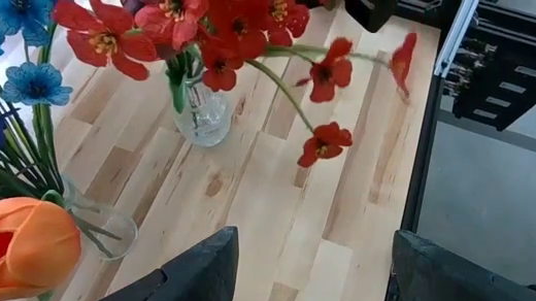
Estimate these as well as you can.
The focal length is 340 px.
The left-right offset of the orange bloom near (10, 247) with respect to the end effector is 9 centimeters left.
